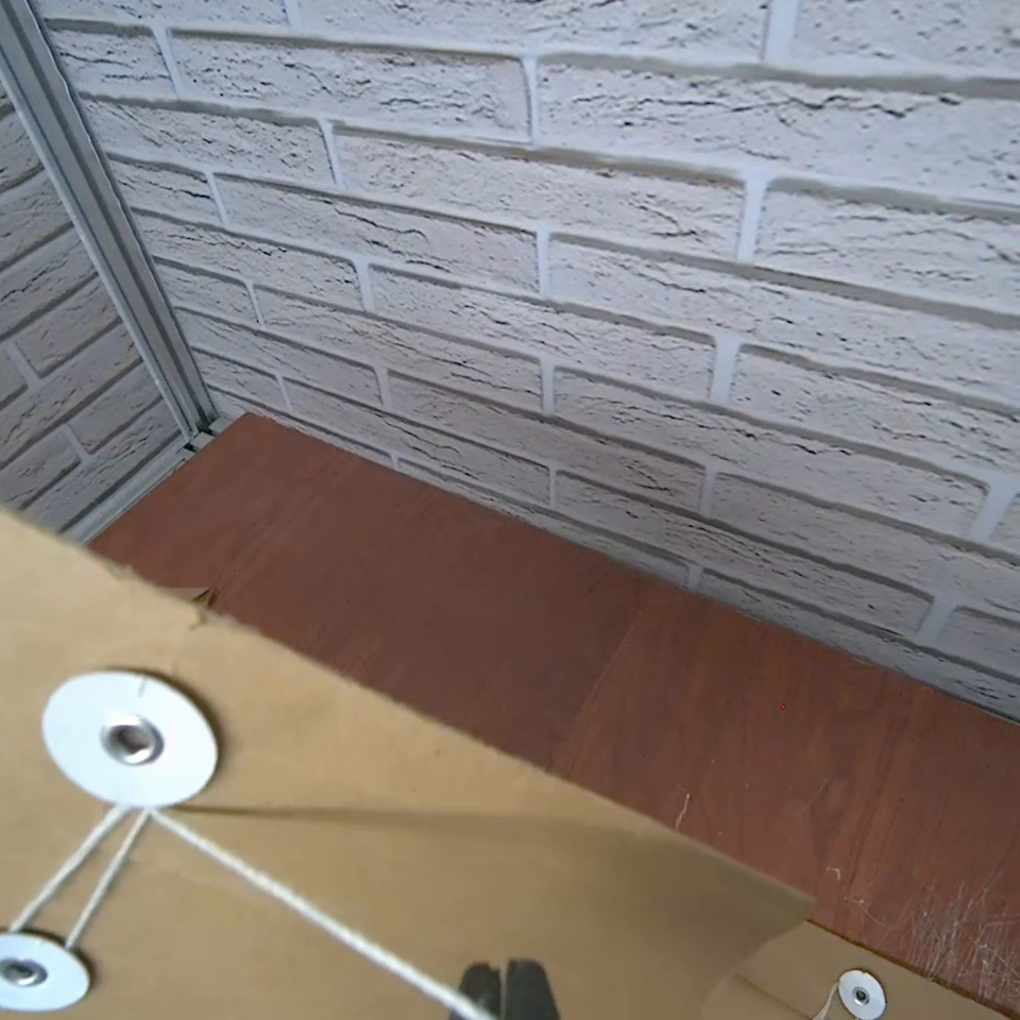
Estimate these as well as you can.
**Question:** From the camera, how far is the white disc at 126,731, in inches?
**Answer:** 4 in from the camera.

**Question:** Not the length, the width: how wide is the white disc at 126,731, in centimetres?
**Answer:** Maybe 2 cm.

